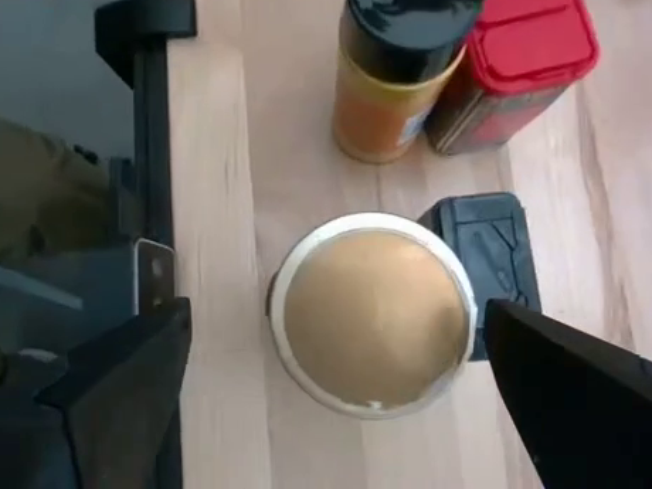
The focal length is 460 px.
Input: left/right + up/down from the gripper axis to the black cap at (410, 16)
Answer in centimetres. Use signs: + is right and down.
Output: [+2.5, -7.0]
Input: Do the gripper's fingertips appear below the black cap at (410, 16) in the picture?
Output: yes
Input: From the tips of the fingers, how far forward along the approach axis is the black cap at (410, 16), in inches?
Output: 2.5
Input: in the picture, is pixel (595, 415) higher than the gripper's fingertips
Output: no
